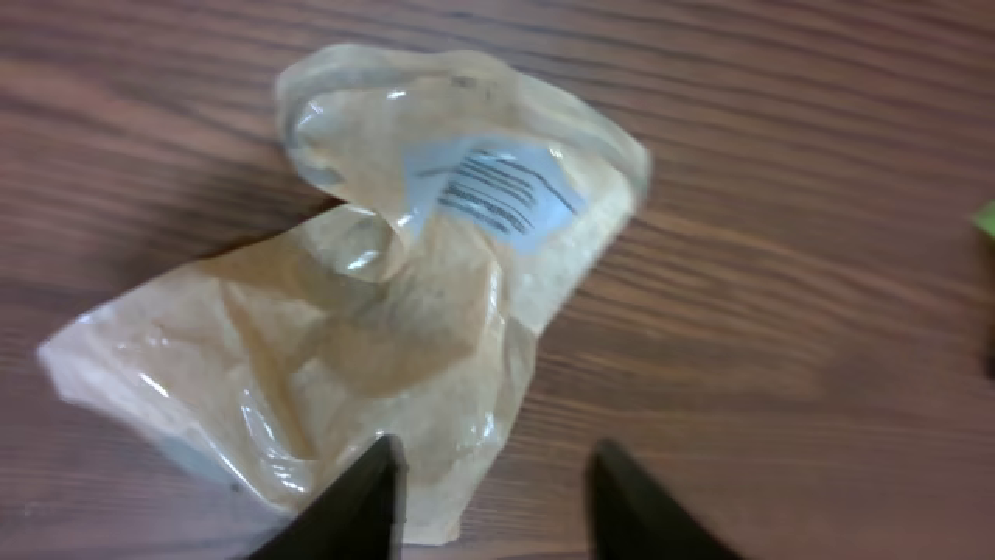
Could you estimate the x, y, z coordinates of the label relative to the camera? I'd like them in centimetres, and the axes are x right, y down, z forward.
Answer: (-0.1, -3.0, 15.7)
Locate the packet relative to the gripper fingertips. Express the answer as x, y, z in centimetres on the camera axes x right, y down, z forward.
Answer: (-4.6, -1.7, 6.1)
